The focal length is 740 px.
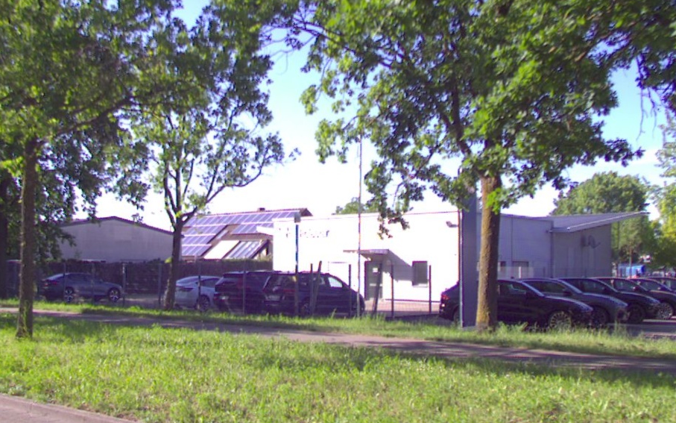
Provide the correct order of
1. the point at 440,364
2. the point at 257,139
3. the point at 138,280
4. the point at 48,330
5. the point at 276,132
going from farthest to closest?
the point at 138,280, the point at 257,139, the point at 276,132, the point at 48,330, the point at 440,364

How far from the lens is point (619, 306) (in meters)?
26.2

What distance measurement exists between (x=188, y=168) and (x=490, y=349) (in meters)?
7.74

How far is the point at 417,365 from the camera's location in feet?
34.4

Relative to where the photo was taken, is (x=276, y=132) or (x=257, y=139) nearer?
(x=276, y=132)

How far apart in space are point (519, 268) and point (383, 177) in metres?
22.6

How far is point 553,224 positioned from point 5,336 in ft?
120

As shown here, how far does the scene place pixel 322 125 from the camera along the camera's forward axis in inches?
753

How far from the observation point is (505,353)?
1256 cm

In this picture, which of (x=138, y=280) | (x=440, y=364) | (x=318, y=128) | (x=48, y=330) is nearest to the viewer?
(x=440, y=364)

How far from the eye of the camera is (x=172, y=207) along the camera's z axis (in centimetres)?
2464

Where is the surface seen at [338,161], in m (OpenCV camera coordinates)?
(-0.02, -1.28, 20.04)

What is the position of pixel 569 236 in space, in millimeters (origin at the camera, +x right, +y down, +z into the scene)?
(13921, 1528, 47042)

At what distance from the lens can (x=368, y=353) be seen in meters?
11.7

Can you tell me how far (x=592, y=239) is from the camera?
1910 inches

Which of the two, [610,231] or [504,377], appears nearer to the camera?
[504,377]

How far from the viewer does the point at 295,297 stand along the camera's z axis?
79.4 feet

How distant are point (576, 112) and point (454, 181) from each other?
1128cm

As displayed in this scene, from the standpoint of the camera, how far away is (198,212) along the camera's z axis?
24.2 meters

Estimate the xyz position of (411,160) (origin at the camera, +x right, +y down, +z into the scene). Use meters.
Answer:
(2.01, -1.38, 21.32)

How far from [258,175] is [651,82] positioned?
1288cm

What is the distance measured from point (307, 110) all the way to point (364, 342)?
570 centimetres

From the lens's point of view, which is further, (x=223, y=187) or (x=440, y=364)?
(x=223, y=187)
